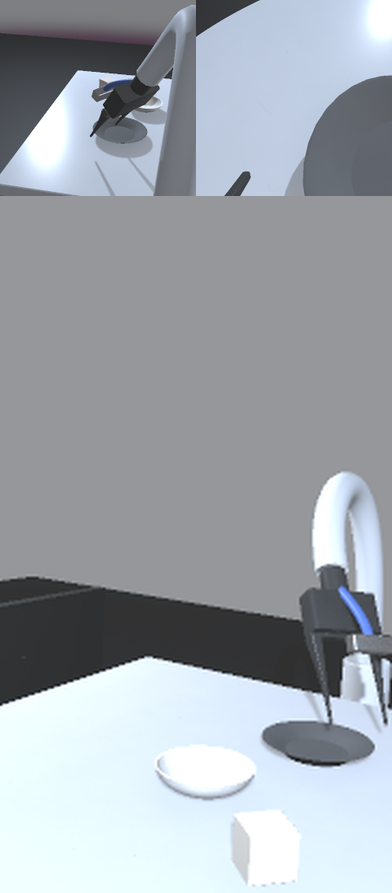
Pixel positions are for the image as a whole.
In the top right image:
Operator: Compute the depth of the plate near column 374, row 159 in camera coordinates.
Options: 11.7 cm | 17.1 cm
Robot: 11.7 cm
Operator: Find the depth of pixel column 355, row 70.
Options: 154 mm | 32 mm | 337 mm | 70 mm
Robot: 154 mm
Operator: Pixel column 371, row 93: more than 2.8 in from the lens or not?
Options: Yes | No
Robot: Yes
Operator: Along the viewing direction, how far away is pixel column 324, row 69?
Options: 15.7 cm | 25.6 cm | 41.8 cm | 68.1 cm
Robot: 15.7 cm
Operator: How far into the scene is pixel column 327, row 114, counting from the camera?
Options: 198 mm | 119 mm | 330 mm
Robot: 119 mm
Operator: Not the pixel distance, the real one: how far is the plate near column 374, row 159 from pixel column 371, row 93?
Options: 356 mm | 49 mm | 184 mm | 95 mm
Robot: 49 mm
